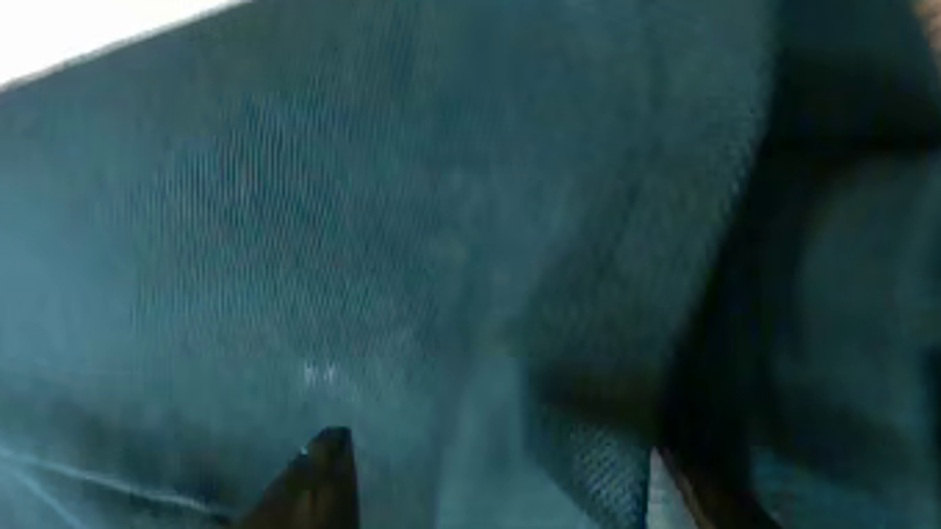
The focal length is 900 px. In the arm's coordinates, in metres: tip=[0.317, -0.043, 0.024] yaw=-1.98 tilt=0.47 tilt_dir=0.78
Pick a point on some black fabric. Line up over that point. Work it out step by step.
Black fabric: pixel (538, 203)
Where the gripper would land: (597, 374)
Error right in the picture ≈ -0.013 m
Error up in the picture ≈ 0.020 m
Picture right, in the arm's axes = (cos(yaw), sin(yaw)) = (cos(-1.98), sin(-1.98)) = (-0.398, -0.917)
Picture up, in the arm's axes = (-sin(yaw), cos(yaw)) = (0.917, -0.398)
Move = error right × picture right + error up × picture up = -0.013 × (-0.398, -0.917) + 0.020 × (0.917, -0.398) = (0.024, 0.004) m
New position = tip + move = (0.317, -0.043) + (0.024, 0.004) = (0.341, -0.039) m
Length of the move = √(0.024² + 0.004²) = 0.024 m
Lined up before moving (within 0.02 m)? 0.024 ≥ 0.02, so no
